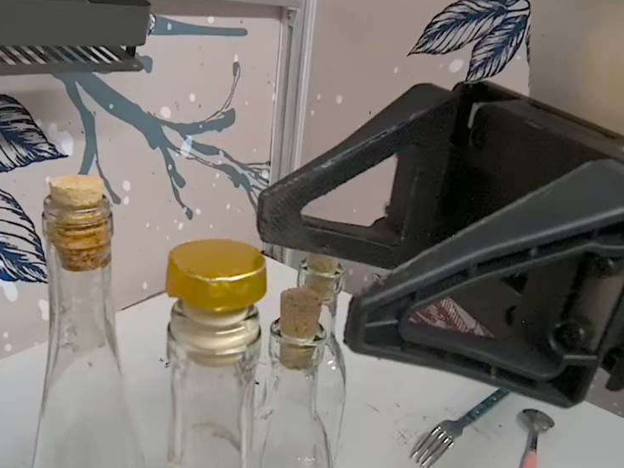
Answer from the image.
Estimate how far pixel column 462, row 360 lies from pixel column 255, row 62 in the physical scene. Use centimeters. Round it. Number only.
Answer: 85
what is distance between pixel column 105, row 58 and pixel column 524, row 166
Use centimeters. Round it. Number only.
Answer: 49
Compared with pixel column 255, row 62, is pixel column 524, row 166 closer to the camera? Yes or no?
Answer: Yes
